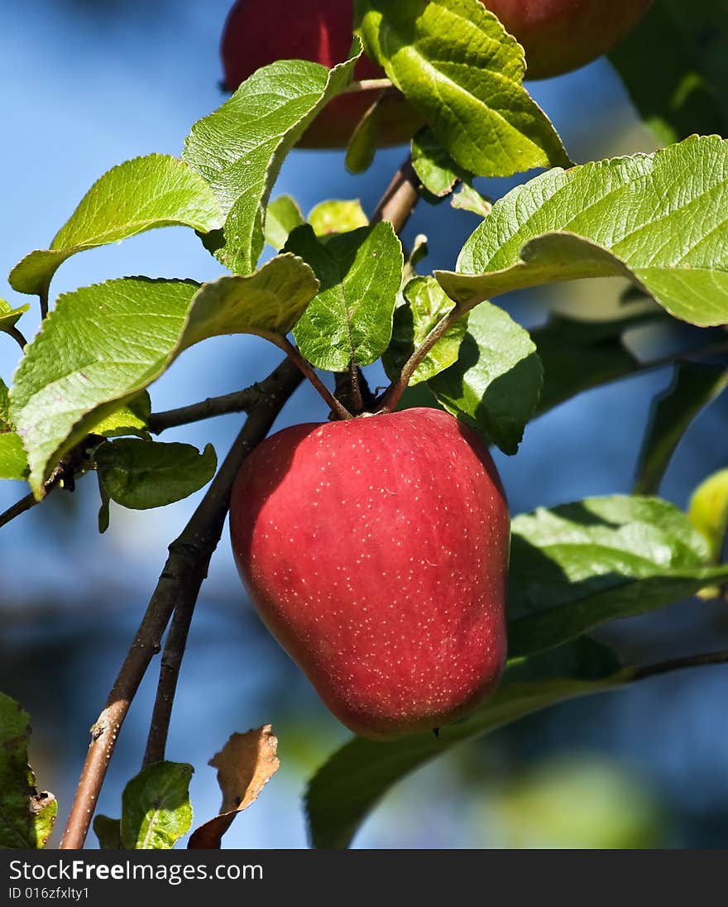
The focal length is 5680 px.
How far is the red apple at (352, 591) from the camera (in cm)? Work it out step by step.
Edges: (368, 415), (368, 734)
Physical span ≈ 7.9 cm
Span in pixels = 734 - 415 = 319 px
Depth = focal length · physical span / span in pixels = 5680 · 7.9 / 319 = 140.7 cm
